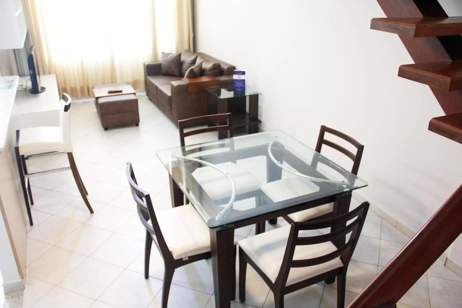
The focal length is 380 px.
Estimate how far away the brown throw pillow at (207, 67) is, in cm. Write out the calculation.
Opposite edges: (195, 64), (220, 64)
True span ≈ 32.9 cm
Apparent span = 220 − 195 = 25 px
Depth = focal length × true span ÷ apparent span = 380 × 32.9 ÷ 25 = 500.1 cm
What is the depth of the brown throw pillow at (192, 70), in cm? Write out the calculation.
Opposite edges: (184, 73), (201, 73)
True span ≈ 22.0 cm
Apparent span = 201 − 184 = 17 px
Depth = focal length × true span ÷ apparent span = 380 × 22.0 ÷ 17 = 491.8 cm
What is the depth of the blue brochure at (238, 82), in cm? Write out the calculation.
Opposite edges: (239, 70), (239, 91)
True span ≈ 25.3 cm
Apparent span = 91 − 70 = 21 px
Depth = focal length × true span ÷ apparent span = 380 × 25.3 ÷ 21 = 457.8 cm
